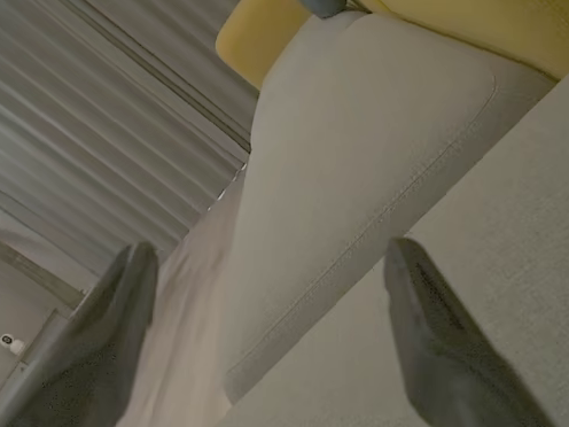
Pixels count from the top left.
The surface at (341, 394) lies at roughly 37.8 centimetres from the camera.
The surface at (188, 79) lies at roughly 380.0 centimetres from the camera.
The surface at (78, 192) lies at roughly 408.9 centimetres from the camera.
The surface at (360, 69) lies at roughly 107.3 centimetres from the camera.
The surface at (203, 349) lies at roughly 205.5 centimetres from the camera.
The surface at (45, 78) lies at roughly 379.2 centimetres from the camera.
